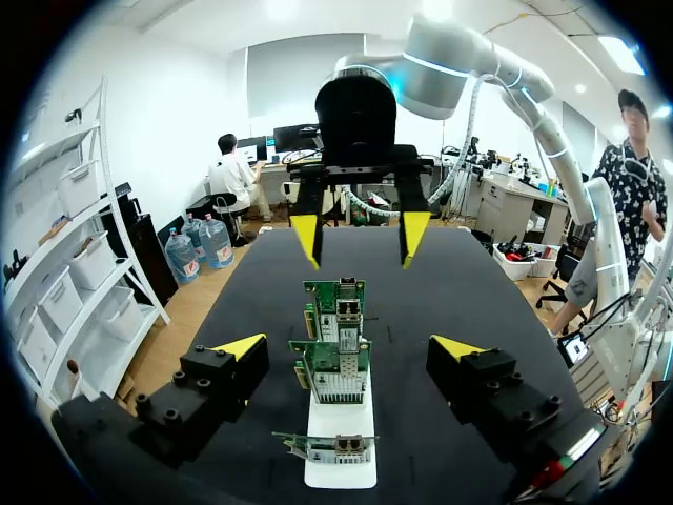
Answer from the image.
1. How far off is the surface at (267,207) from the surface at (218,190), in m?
Somewhere around 0.794 m.
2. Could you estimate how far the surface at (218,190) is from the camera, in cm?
Approximately 193.8 cm.
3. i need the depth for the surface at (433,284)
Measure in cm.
It's roughly 44.9 cm from the lens.
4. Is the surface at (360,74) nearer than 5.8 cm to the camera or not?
no
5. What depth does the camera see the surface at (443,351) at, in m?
0.087 m from the camera.
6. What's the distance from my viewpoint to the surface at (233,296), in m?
Looks like 0.421 m.
